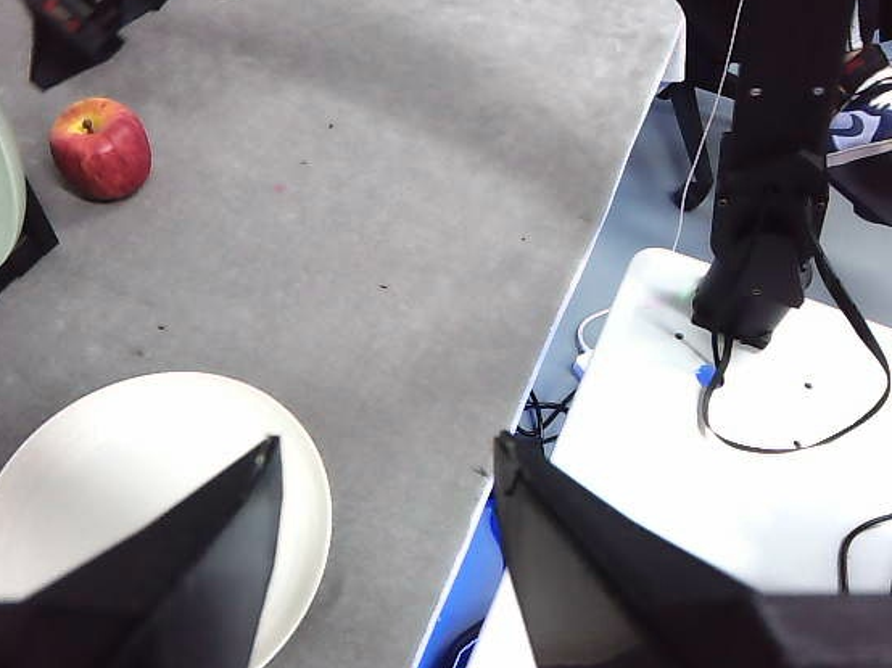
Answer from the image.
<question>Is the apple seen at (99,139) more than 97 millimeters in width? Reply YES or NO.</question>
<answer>NO</answer>
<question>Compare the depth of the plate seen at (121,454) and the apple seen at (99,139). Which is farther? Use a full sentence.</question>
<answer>Comparing how far the plate seen at (121,454) and the apple seen at (99,139) are from the camera, the farther is the apple.</answer>
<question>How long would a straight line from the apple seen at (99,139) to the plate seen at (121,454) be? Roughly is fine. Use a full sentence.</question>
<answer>The direct distance between the apple seen at (99,139) and the plate seen at (121,454) works out to 241 millimeters.</answer>
